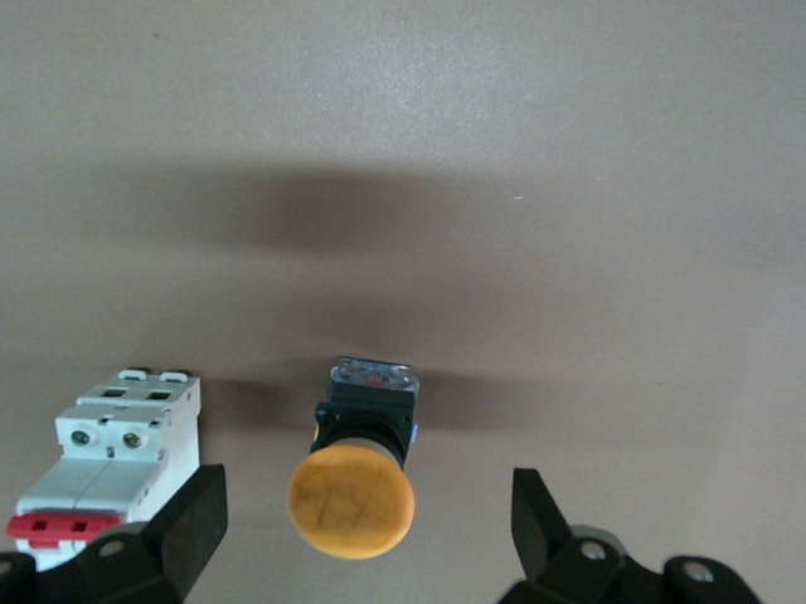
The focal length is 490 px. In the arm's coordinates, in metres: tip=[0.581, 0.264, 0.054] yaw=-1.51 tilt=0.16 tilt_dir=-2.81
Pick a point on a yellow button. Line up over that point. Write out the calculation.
Yellow button: at (350, 497)
Spot straight below the gripper: (374, 481)
Offset right in the picture: about -0.007 m
Offset up in the picture: about 0.008 m, ignoring height (the point only appears below the landing spot because of the viewpoint)
Picture right, in the arm's axes = (cos(yaw), sin(yaw)) = (cos(-1.51), sin(-1.51)) = (0.061, -0.998)
Picture up, in the arm's axes = (-sin(yaw), cos(yaw)) = (0.998, 0.061)
Move = offset right * picture right + offset up * picture up = -0.007 * (0.061, -0.998) + 0.008 * (0.998, 0.061) = (0.008, 0.007) m
Target = tip + move = (0.581, 0.264) + (0.008, 0.007) = (0.589, 0.271) m
Length of the move = sqrt(0.008^2 + 0.007^2) = 0.011 m
Already lined up (within 0.02 m)? 0.011 < 0.02, so yes
